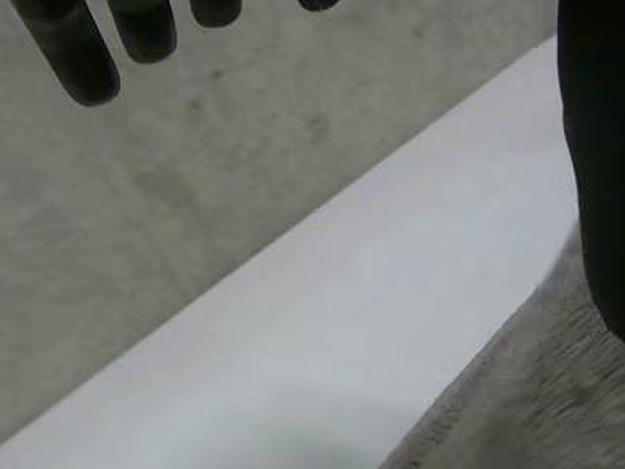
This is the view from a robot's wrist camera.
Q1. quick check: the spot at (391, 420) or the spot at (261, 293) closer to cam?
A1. spot at (391, 420)

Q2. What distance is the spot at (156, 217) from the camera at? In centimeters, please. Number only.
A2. 57.0

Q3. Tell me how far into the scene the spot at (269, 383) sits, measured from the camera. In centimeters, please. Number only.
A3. 35.8

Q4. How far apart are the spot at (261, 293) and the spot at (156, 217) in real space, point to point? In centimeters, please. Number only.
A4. 13.4

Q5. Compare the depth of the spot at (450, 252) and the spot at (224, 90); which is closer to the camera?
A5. spot at (450, 252)

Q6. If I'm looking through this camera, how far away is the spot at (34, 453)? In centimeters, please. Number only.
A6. 44.0

